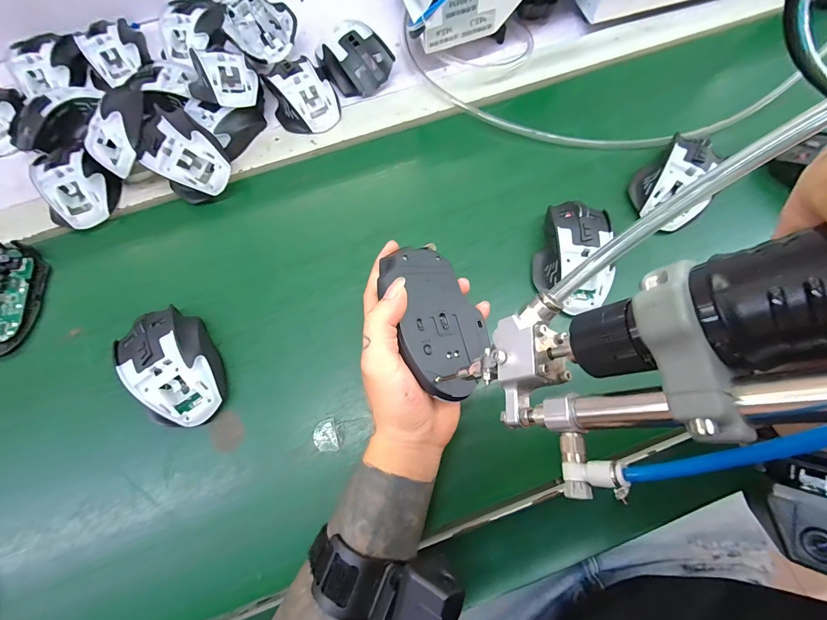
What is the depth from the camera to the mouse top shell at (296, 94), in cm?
40.3
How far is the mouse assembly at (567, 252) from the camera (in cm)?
34.1
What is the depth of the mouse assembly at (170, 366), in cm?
31.6
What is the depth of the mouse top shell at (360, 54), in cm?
41.8
